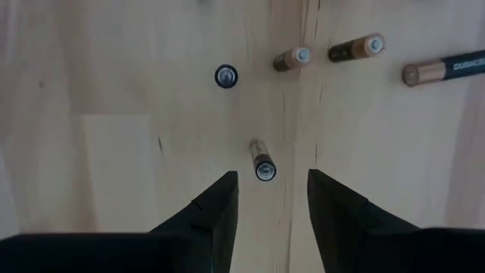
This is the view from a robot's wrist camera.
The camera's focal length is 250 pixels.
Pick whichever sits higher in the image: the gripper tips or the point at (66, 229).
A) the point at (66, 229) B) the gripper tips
B
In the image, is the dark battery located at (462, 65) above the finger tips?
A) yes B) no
A
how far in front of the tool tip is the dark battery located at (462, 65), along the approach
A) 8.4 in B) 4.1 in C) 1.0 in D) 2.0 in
D
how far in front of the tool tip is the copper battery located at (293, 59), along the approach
0.5 in
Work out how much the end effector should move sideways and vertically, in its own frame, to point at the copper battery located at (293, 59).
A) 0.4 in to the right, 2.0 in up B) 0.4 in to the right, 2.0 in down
A
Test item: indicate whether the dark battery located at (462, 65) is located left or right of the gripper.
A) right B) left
A
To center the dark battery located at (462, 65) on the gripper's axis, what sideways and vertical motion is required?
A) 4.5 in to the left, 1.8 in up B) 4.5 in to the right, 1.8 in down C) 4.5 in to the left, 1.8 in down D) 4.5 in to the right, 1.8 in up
D
